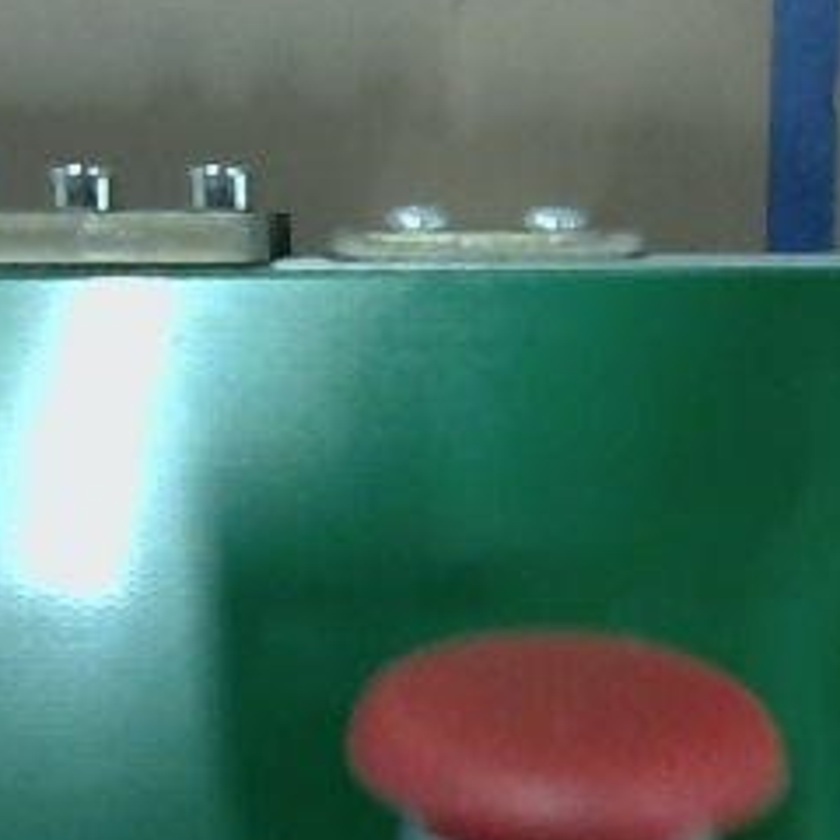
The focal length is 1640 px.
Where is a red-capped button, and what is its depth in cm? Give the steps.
Position in the image: (547, 743)
Opposite edges: (351, 745), (782, 745)
Size in pixels = 782 - 351 = 431 px
Real size ≈ 4.0 cm
Depth = focal length * real size / size in pixels = 1640 * 4.0 / 431 = 15.2 cm
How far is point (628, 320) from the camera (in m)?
0.170
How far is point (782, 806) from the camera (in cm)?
18.2
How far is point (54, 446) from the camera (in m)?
0.171
